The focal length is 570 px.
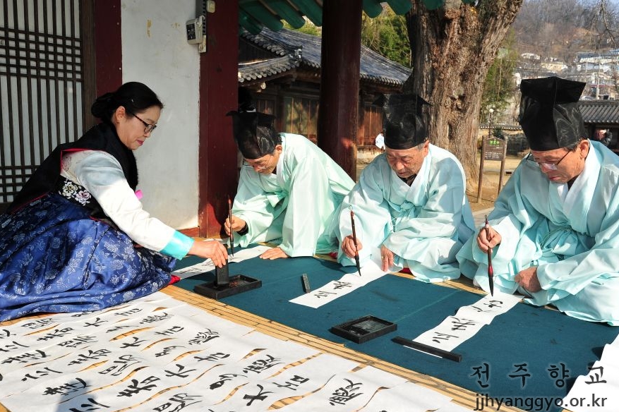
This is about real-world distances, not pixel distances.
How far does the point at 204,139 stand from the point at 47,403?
3.76 meters

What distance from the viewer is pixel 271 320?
11.6 ft

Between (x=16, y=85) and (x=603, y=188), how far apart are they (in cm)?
449

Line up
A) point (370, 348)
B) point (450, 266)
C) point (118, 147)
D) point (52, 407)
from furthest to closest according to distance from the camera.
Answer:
point (450, 266), point (118, 147), point (370, 348), point (52, 407)

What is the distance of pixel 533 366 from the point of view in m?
2.95

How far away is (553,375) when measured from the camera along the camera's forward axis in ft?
9.33

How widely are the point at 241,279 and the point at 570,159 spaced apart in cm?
242

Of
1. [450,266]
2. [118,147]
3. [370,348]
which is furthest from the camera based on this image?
[450,266]

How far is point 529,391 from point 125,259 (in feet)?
8.39

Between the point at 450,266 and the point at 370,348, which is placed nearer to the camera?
the point at 370,348

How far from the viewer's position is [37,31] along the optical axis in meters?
4.75

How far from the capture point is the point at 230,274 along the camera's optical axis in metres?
4.53

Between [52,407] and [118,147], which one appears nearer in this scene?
[52,407]

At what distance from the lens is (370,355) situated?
120 inches

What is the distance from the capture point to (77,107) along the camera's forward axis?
506cm

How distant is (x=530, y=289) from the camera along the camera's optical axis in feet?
12.8

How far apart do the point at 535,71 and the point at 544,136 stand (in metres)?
55.8

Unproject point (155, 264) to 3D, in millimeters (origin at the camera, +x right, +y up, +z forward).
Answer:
(-1130, -433, 4204)

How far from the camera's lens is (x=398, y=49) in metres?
28.5

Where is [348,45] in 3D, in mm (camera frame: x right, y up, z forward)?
(458, 1891, 6742)

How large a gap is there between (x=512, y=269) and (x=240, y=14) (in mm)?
7138

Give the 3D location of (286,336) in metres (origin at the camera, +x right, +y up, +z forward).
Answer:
(-0.13, -0.75, 3.26)

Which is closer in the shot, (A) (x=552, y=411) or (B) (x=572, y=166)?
(A) (x=552, y=411)
